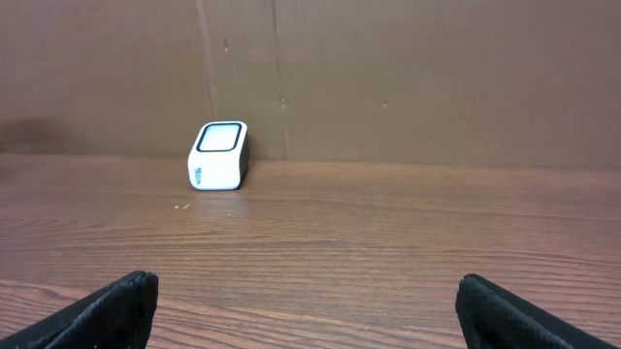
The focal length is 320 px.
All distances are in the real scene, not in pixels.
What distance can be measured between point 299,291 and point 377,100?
37.9cm

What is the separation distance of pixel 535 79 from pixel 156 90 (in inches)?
27.60

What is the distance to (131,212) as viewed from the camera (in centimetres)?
49.5

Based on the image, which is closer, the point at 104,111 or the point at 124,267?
the point at 124,267

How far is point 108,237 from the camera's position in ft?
1.44

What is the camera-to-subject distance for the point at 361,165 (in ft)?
2.04

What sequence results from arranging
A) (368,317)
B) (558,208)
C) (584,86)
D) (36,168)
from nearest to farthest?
(368,317) < (558,208) < (584,86) < (36,168)

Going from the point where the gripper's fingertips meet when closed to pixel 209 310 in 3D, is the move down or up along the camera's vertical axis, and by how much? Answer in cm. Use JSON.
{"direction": "down", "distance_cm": 10.4}

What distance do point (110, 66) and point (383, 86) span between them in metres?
0.56

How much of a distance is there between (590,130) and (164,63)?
0.78m

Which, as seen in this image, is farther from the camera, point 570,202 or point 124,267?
point 570,202

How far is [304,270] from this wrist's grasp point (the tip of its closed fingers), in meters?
0.28

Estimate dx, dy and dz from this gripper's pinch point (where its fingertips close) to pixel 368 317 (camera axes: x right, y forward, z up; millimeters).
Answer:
(58, 206, -104)

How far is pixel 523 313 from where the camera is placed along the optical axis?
6.7 centimetres

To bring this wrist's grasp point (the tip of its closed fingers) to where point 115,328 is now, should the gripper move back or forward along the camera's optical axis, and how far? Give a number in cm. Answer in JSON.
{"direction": "back", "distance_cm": 1.7}

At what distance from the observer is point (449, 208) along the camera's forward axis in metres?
0.47

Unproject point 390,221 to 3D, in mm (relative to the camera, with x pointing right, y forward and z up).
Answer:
(117, 444, -68)

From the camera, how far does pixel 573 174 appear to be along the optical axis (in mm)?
543

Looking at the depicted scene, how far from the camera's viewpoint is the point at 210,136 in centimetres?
57.1

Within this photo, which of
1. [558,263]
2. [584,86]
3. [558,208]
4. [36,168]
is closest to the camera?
[558,263]

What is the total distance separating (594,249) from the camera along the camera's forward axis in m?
0.37

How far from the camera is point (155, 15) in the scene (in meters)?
0.58

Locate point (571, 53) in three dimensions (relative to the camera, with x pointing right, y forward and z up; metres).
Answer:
(0.414, 0.487, 0.187)

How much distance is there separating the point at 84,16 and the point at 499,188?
2.715ft

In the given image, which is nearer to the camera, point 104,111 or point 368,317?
point 368,317

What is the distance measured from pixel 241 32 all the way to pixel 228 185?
27.8cm

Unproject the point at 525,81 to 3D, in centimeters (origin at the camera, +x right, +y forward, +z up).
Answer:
(36.1, 51.6, 15.2)
